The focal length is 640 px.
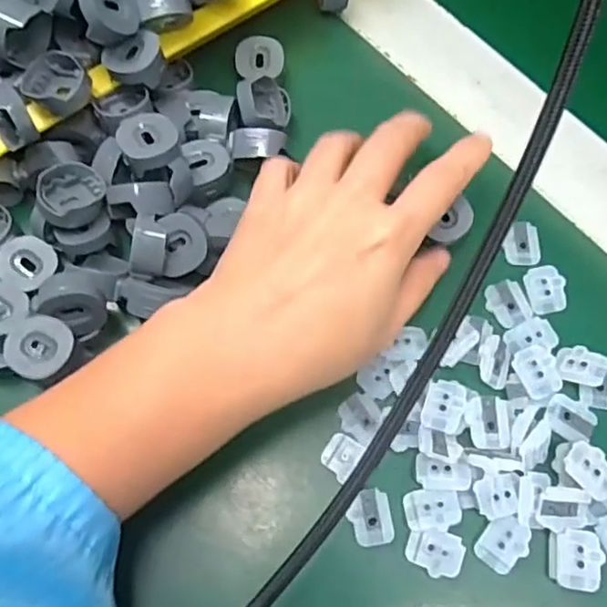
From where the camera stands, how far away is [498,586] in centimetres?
24.7

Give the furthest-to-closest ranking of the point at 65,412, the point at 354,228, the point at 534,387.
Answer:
the point at 534,387 → the point at 354,228 → the point at 65,412

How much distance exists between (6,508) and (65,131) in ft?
0.583

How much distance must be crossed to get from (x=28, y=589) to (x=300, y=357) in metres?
0.113

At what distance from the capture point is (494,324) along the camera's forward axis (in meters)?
0.286

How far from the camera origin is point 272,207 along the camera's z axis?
0.258 metres

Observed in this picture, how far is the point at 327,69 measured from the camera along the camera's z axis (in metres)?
0.343

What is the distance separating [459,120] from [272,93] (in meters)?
0.099

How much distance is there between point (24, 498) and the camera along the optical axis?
0.195 metres

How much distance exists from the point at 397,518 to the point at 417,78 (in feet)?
0.739

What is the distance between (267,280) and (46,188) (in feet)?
0.374

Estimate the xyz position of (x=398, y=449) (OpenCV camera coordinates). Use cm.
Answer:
(3.9, 6.1, 26.4)

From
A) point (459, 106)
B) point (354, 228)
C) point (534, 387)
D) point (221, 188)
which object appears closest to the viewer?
point (354, 228)

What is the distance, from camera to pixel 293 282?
0.233 m

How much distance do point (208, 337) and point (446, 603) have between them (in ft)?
0.458

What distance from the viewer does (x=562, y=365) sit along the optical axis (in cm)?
27.3

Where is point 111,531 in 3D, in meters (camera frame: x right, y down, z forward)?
(-0.064, 0.076, 0.211)

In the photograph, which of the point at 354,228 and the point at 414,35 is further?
the point at 414,35

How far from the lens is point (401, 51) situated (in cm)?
34.8

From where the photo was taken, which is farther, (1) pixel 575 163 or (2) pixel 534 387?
(1) pixel 575 163

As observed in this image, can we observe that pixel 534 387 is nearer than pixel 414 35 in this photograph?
Yes

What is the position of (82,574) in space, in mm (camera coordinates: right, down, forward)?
(-71, 87, 205)

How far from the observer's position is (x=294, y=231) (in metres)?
0.244
